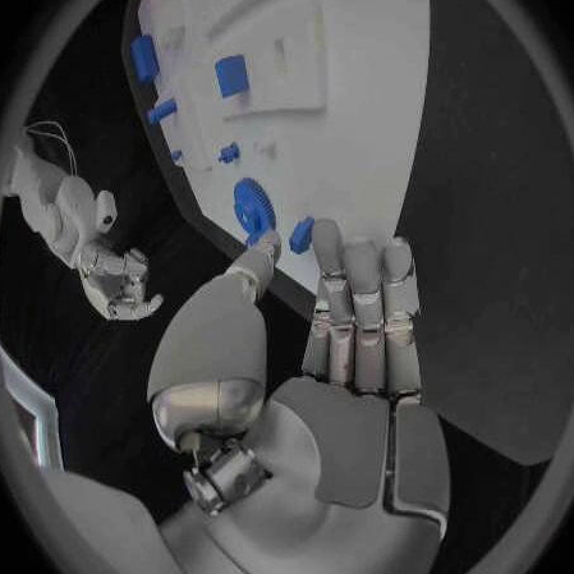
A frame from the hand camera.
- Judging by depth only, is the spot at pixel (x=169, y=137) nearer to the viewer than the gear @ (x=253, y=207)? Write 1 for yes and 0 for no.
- 0
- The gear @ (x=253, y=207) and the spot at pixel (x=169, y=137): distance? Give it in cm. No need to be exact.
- 24 cm
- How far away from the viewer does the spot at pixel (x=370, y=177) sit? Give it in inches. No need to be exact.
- 3 in
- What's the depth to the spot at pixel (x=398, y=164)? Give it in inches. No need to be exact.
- 3 in
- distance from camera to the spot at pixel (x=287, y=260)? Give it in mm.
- 220 mm
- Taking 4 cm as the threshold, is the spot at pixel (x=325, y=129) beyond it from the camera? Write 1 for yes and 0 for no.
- 1
